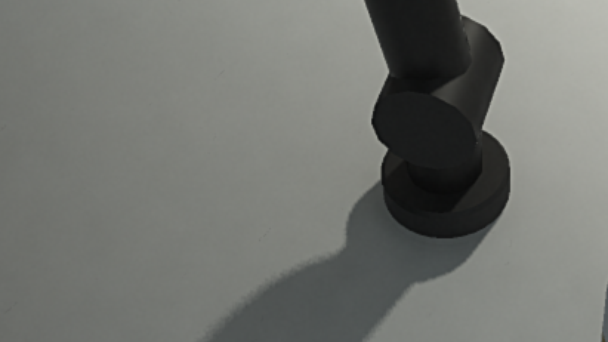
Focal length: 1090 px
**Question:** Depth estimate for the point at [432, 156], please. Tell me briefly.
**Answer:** The point at [432, 156] sits about 35 inches away.

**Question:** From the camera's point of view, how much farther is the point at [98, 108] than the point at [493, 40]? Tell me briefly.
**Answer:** The point at [98, 108] is farther by 9 inches.

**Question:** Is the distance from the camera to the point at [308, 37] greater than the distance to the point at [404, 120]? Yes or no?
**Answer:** yes

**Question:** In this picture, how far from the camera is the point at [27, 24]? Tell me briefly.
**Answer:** It's about 49 inches away.

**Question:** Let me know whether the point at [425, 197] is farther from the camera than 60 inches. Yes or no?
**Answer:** no

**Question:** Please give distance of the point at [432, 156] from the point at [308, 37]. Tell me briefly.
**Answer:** Estimated: 13 inches.

